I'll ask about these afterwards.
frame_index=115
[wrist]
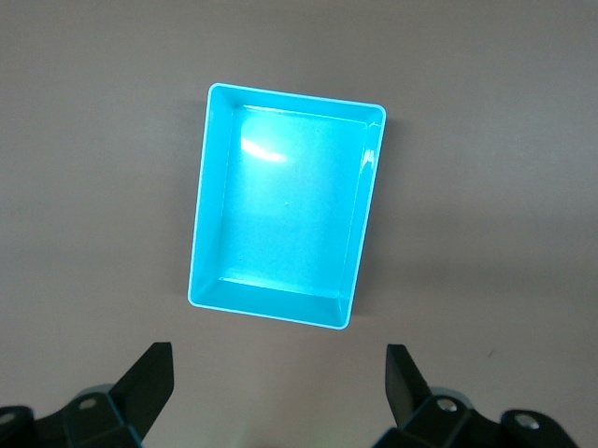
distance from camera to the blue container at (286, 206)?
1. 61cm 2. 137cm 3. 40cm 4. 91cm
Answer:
1.
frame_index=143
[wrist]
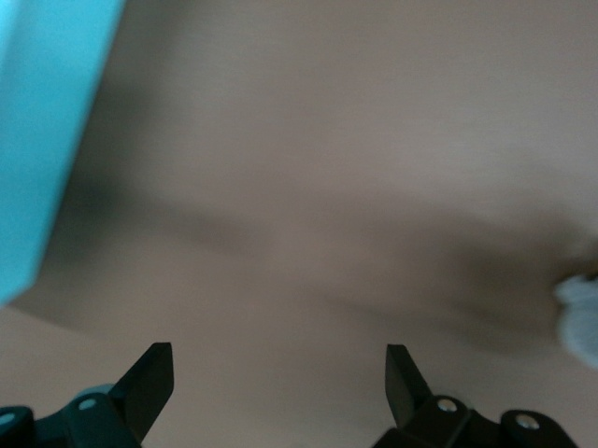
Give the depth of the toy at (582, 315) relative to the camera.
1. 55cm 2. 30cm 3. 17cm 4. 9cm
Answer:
2.
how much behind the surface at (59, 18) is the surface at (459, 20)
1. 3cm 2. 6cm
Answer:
2.
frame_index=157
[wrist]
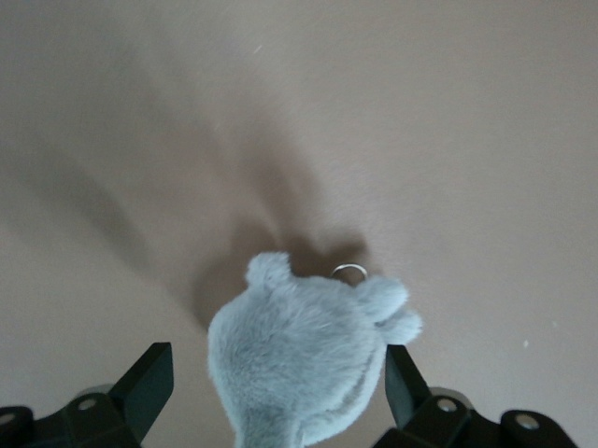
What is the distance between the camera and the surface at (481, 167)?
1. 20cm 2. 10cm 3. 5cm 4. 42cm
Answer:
1.
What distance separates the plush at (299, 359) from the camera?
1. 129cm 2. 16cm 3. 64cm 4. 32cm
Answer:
2.
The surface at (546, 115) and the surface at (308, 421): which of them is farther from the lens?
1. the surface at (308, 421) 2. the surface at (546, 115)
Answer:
2.
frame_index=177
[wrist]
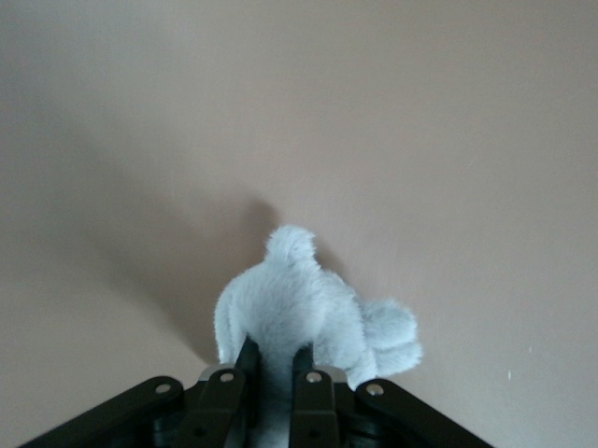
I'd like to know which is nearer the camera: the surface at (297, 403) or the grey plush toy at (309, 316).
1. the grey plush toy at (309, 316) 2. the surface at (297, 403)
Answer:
2.
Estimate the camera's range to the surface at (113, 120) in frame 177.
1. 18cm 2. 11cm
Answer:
1.
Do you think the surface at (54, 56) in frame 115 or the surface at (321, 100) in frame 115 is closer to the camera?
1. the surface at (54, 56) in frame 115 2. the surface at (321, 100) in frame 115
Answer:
2.
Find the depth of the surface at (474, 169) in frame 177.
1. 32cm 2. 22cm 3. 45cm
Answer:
2.
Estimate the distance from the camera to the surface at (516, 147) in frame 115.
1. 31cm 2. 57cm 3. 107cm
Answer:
2.
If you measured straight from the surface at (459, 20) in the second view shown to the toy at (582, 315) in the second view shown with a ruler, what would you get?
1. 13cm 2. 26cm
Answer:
2.
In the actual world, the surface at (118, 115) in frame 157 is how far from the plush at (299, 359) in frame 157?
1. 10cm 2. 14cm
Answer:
2.
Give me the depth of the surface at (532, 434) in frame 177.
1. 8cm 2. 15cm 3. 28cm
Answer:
3.
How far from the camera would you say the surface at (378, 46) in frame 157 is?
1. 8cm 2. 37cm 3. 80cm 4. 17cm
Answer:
4.
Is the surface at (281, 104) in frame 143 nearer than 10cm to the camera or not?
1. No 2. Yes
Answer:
1.
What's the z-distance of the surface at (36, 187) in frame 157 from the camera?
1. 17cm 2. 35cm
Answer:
1.
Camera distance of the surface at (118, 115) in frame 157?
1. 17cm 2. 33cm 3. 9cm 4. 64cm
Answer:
1.
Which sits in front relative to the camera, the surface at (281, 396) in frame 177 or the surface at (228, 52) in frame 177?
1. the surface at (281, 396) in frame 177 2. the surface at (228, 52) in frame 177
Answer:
1.
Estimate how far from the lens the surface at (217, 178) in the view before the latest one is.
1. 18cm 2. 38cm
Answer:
1.
